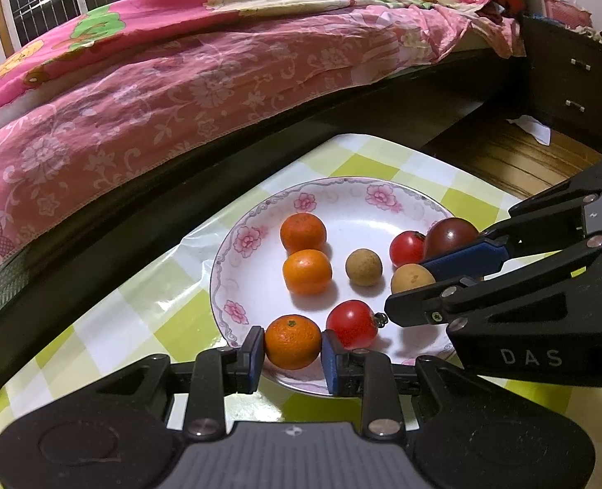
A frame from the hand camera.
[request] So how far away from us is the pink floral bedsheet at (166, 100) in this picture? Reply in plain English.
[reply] The depth of the pink floral bedsheet at (166, 100) is 22.9 centimetres.
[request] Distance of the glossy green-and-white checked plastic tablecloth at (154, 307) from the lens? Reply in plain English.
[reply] From the look of it, the glossy green-and-white checked plastic tablecloth at (154, 307) is 22.3 centimetres from the camera.
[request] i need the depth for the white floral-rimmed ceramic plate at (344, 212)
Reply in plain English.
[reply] The white floral-rimmed ceramic plate at (344, 212) has a depth from the camera of 25.9 centimetres.
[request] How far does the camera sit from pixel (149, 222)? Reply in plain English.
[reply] In this image, the depth of pixel (149, 222) is roughly 25.2 centimetres.
